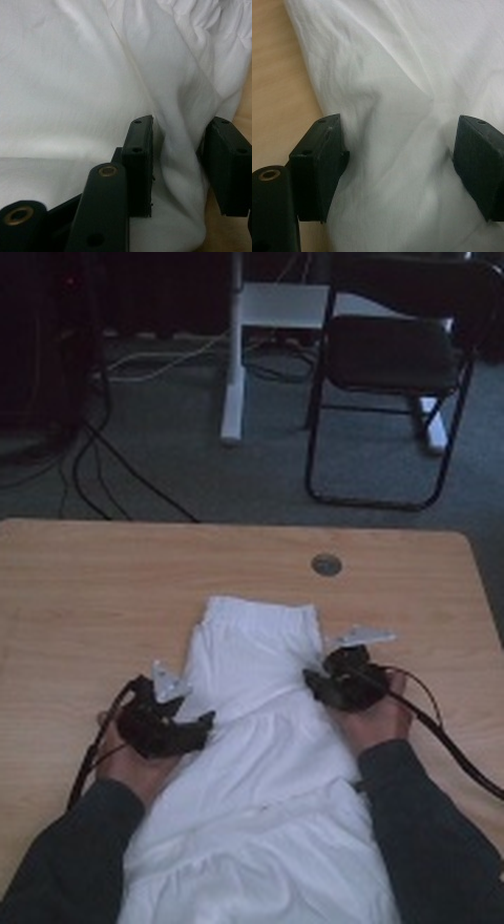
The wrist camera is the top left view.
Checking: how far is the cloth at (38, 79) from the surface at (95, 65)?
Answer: 32 millimeters.
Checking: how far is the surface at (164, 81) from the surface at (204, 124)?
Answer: 26 millimeters.
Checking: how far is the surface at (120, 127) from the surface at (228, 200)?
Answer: 55 millimeters.
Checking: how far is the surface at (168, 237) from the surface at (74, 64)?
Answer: 100 millimeters.
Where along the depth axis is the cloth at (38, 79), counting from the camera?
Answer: 131 millimeters.
